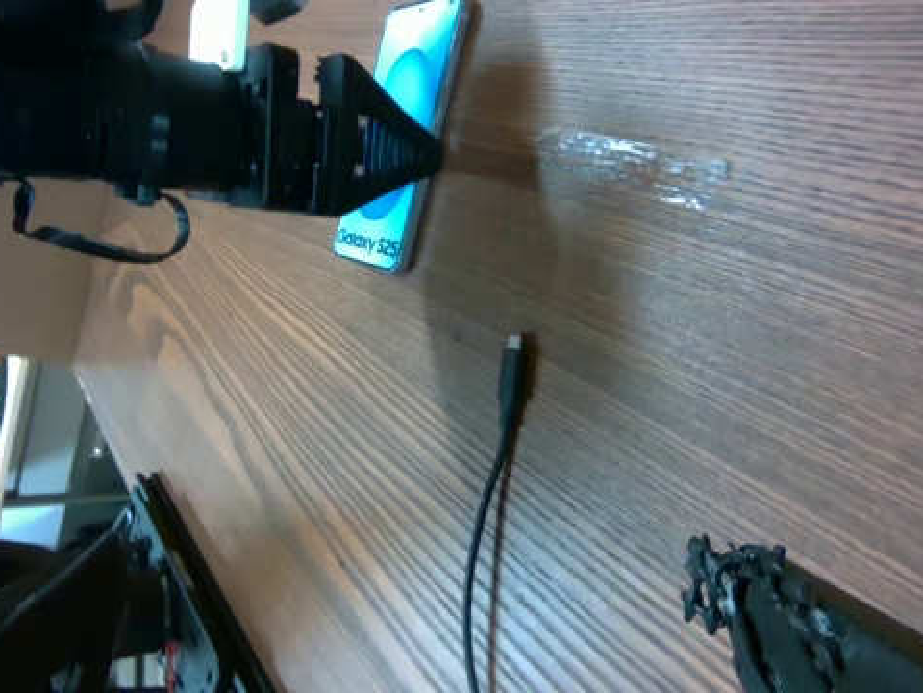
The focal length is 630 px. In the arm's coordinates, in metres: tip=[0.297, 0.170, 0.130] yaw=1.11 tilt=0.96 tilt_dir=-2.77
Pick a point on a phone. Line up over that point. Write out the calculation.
Phone: pixel (424, 27)
Going straight down, the gripper lands at: (762, 510)
Offset right in the image ≈ -0.151 m
Offset up in the image ≈ 0.240 m
Image right, in the arm's axes = (cos(yaw), sin(yaw)) = (cos(1.11), sin(1.11)) = (0.445, 0.896)
Image up, in the arm's axes = (-sin(yaw), cos(yaw)) = (-0.896, 0.445)
Move = offset right · image right + offset up · image up = -0.151 · (0.445, 0.896) + 0.240 · (-0.896, 0.445) = (-0.282, -0.028) m
New position = tip + move = (0.297, 0.170) + (-0.282, -0.028) = (0.015, 0.142) m
Length of the move = √((-0.282)² + (-0.028)²) = 0.283 m
Lined up before moving (within 0.02 m)? 0.283 ≥ 0.02, so no
